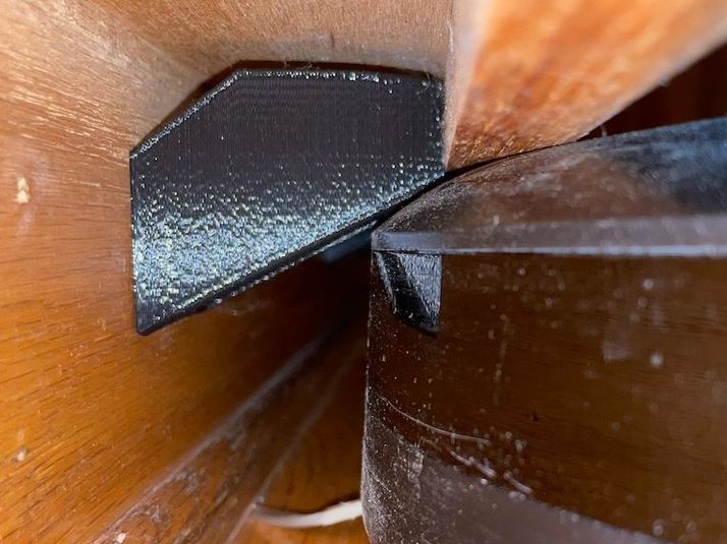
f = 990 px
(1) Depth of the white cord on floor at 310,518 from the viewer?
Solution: That's 27.5 cm.
